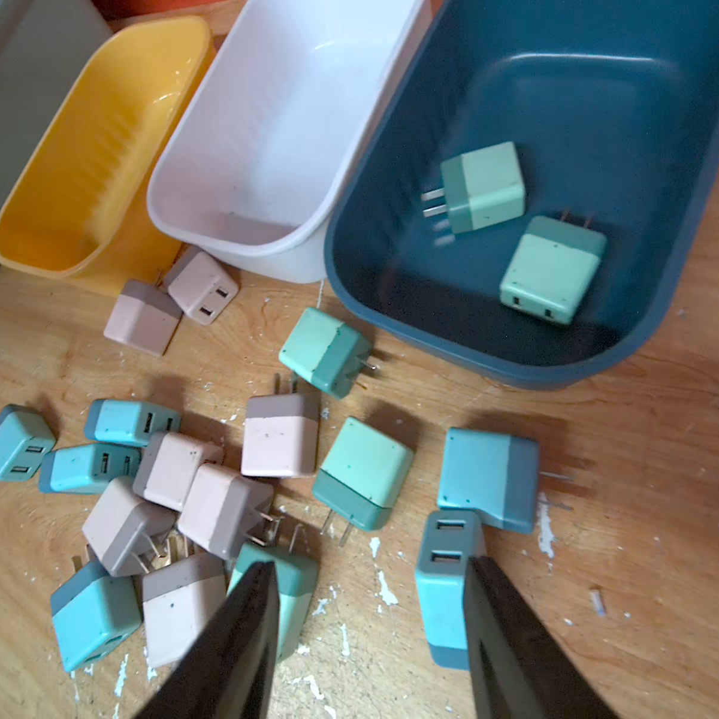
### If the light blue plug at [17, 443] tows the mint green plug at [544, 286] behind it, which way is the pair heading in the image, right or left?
left

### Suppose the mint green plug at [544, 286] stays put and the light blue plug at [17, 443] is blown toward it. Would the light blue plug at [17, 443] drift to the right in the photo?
yes

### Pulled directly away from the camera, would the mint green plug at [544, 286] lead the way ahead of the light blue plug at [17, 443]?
no

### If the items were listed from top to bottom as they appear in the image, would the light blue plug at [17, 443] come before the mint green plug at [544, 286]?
no

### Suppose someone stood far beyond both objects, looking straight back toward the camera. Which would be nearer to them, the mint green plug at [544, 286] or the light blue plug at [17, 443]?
the light blue plug

